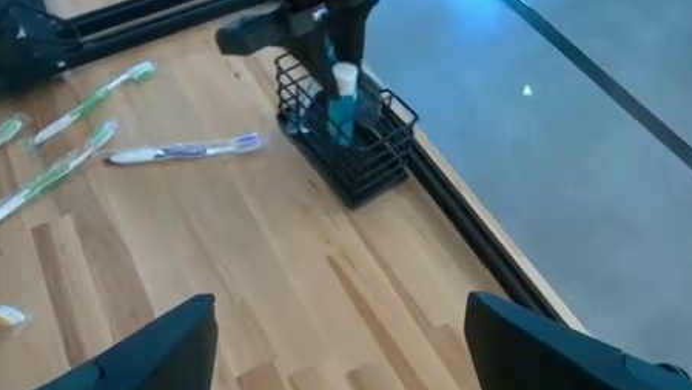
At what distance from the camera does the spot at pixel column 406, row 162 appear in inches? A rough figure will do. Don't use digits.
Twenty-three inches.
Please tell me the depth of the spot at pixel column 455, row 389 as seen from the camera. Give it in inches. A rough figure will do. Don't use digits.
Eighteen inches.
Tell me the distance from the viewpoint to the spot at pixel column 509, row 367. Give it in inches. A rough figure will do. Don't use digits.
Four inches.
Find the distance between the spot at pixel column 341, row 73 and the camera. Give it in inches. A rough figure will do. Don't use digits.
Eighteen inches.
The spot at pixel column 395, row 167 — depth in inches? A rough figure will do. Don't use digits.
Twenty-two inches.
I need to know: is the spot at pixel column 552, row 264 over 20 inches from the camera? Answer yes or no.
Yes.
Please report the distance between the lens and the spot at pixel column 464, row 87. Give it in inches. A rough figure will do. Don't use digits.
Seventy-five inches.
